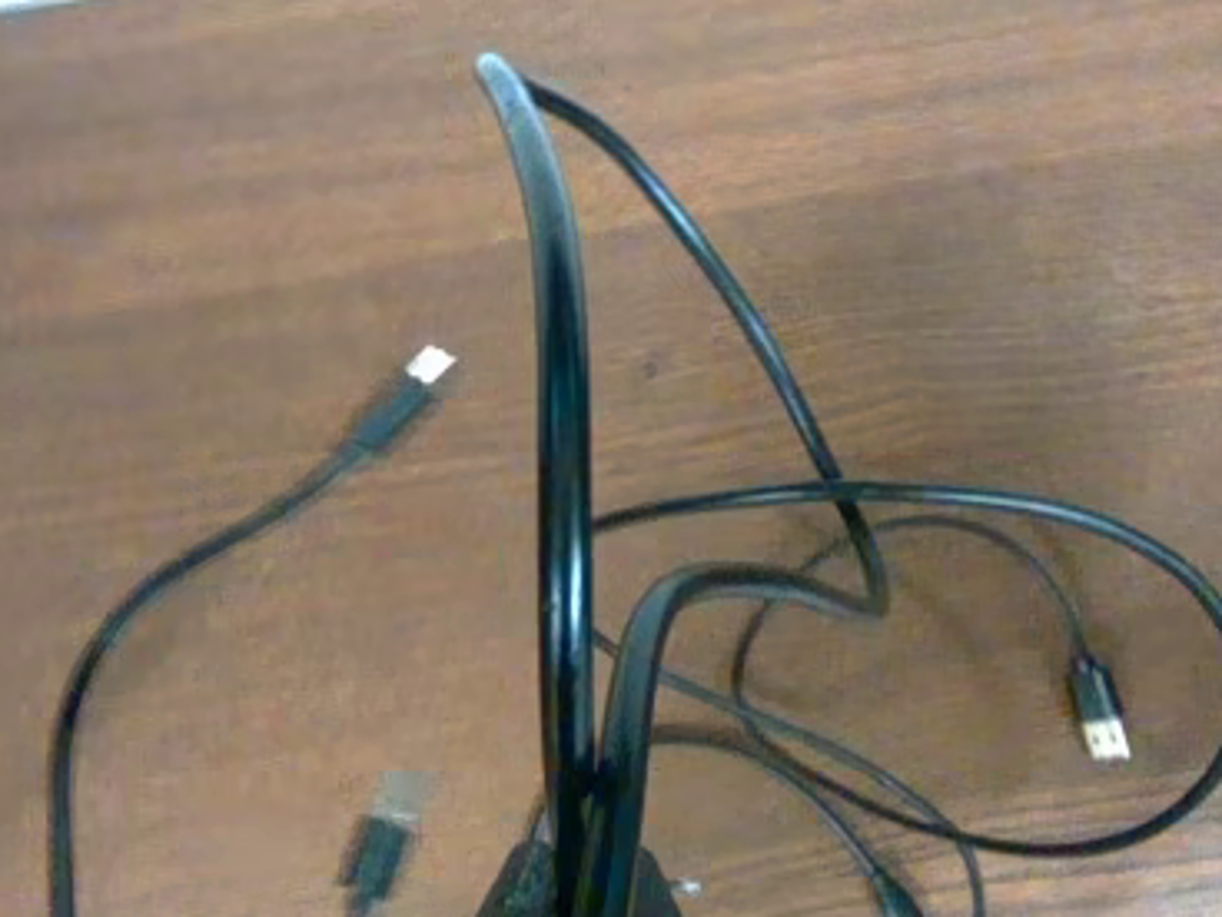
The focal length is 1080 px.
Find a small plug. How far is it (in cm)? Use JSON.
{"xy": [1094, 699], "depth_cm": 36.3}
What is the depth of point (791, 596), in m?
0.373
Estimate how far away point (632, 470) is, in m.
0.387
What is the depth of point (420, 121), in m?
0.429
